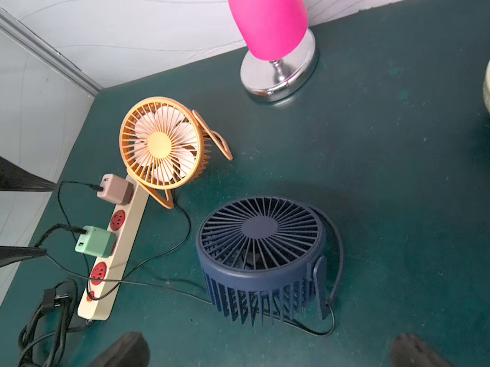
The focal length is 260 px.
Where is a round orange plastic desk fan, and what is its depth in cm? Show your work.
Position in the image: (165, 131)
Endpoints: (130, 110), (196, 176)
Size in the image = √((196 − 130)² + (176 − 110)²) = 93 px
Actual size ≈ 13.9 cm
Distance = focal length × actual size ÷ size in the image = 260 × 13.9 ÷ 93 = 38.9 cm
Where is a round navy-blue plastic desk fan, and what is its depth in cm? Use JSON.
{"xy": [262, 236], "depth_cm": 25.2}
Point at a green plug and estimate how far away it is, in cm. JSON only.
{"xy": [96, 243], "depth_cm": 42.3}
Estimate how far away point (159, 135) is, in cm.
40.2
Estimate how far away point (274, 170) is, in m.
0.405
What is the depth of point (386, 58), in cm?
39.1
